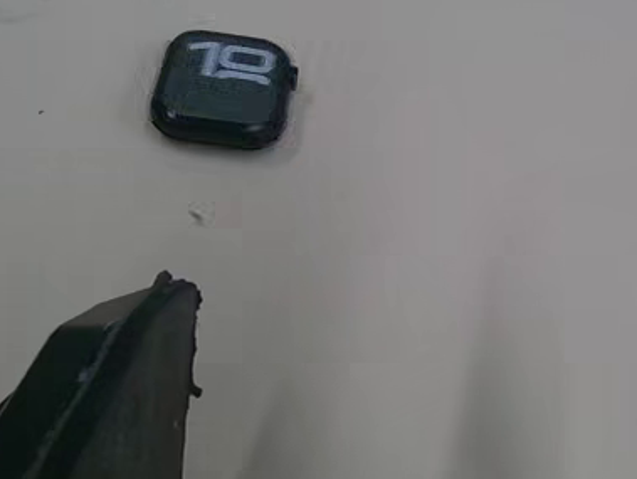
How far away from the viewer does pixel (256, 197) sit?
17.0 cm
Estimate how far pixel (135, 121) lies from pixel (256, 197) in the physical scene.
4.1 cm
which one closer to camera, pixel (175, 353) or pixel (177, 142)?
pixel (175, 353)
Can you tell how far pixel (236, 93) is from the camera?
17.7 cm
